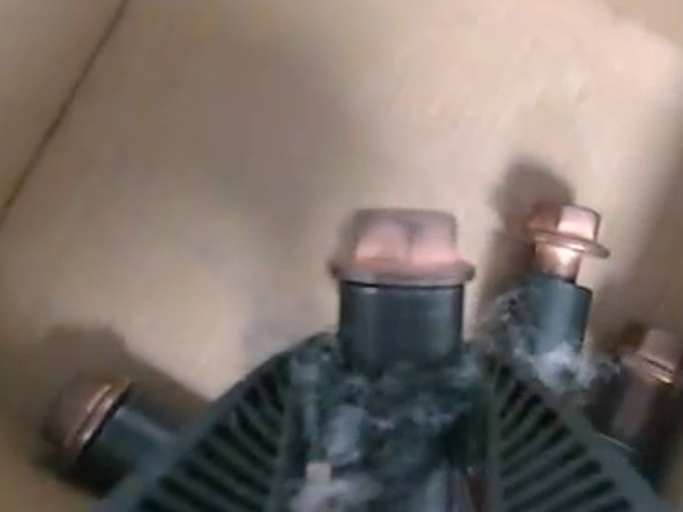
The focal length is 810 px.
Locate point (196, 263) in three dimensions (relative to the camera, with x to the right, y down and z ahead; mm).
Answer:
(-31, 1, 181)

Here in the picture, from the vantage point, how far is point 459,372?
11.9cm

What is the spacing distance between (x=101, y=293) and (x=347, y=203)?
5.6 centimetres

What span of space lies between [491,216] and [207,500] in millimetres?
103

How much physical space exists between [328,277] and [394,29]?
0.191ft

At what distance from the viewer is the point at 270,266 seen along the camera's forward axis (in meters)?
0.18

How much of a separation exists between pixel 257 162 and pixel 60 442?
0.227 ft

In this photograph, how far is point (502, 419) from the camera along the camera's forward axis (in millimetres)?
109

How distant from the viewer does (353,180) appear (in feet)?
0.59

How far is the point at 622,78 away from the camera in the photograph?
178mm

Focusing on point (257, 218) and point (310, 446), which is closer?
point (310, 446)

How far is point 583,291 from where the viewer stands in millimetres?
163

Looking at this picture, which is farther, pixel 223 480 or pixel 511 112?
pixel 511 112

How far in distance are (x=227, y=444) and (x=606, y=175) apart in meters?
0.11

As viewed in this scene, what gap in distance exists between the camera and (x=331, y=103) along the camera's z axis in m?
0.18

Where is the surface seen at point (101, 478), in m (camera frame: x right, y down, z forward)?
(-0.047, 0.044, 0.170)

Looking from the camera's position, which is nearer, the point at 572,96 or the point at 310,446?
the point at 310,446

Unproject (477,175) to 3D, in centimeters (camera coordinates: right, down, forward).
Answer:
(3.0, -1.8, 17.9)

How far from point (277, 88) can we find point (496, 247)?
6.0cm

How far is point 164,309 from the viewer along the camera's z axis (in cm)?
18.1

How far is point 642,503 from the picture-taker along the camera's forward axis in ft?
0.30
